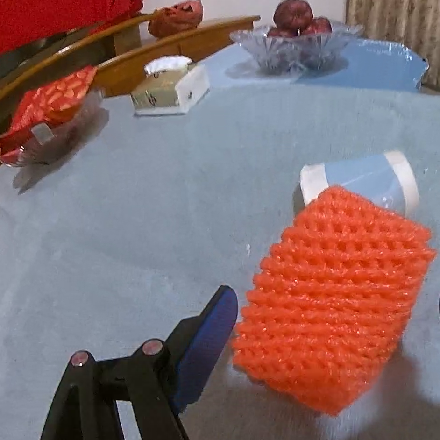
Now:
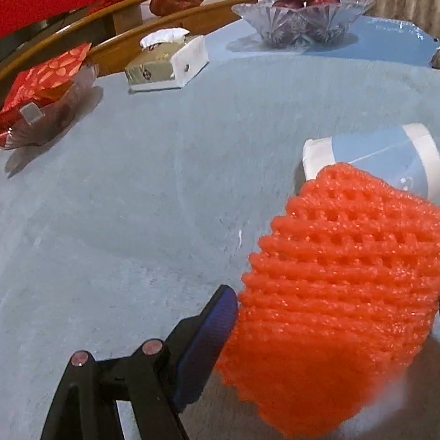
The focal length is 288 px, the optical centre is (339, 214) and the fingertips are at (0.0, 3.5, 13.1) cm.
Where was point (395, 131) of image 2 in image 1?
[379, 158]
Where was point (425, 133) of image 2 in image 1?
[403, 160]
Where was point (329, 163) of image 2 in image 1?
[326, 186]
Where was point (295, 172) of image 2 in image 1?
[293, 194]
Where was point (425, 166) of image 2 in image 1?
[403, 187]
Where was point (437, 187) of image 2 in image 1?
[414, 205]
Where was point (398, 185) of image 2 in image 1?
[381, 203]
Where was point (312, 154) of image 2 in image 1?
[308, 178]
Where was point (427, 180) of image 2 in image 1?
[405, 199]
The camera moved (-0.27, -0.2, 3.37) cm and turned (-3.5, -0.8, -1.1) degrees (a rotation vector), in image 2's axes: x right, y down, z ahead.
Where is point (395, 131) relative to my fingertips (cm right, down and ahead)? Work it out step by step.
Same point in image 1: (379, 158)
Lens distortion: too large to triangulate
Estimated depth ≈ 16.0 cm
Right of the camera ≈ 3.3 cm
Down from the camera ≈ -4.8 cm
Offset = (right, down, depth) − fingertips = (3.3, -4.8, 16.0) − (0.0, 3.5, 13.1) = (3.3, -8.3, 2.9) cm
Between the fingers? no
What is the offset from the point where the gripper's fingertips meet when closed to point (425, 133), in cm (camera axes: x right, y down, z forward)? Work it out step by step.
Same point in image 1: (403, 160)
Lens distortion: too large to triangulate
Estimated depth ≈ 15.4 cm
Right of the camera ≈ 4.9 cm
Down from the camera ≈ -4.6 cm
Offset = (right, down, depth) − fingertips = (4.9, -4.6, 15.4) − (0.0, 3.5, 13.1) = (4.9, -8.1, 2.3) cm
Between the fingers? no
